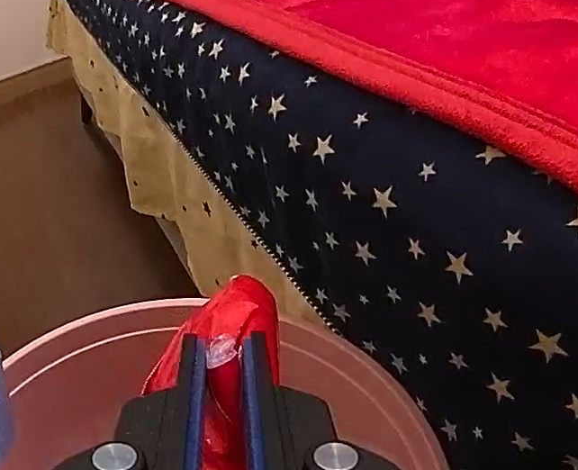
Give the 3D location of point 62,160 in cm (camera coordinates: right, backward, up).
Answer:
(-50.9, -117.2, 16.8)

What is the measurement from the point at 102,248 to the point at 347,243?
76.4cm

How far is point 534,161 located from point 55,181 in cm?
111.5

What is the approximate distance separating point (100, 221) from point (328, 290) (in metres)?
0.799

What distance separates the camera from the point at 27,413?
0.875 feet

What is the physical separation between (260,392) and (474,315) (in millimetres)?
100

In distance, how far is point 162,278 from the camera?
2.804 ft

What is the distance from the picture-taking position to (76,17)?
0.784 metres

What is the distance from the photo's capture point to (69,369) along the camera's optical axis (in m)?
0.283

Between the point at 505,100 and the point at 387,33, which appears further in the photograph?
the point at 387,33

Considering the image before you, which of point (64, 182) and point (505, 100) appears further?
point (64, 182)

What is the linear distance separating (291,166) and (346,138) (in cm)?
4.5

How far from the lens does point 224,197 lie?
35.1 centimetres

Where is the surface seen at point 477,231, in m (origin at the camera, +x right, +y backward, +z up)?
(0.058, -0.164, 0.001)

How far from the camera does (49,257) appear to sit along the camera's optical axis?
0.906m

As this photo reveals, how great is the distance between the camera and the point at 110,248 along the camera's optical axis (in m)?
0.915

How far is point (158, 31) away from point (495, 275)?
0.311 metres

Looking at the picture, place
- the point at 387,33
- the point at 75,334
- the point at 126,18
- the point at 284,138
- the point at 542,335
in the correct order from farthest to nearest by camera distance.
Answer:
the point at 126,18 > the point at 75,334 > the point at 284,138 > the point at 387,33 > the point at 542,335

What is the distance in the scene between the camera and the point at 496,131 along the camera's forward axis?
6.27 inches

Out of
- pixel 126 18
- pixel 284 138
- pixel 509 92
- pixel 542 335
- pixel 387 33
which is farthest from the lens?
pixel 126 18

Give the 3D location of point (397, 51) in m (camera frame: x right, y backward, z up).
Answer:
(0.045, -0.214, 0.074)

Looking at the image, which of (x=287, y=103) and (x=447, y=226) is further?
(x=287, y=103)

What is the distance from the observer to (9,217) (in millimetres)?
1013
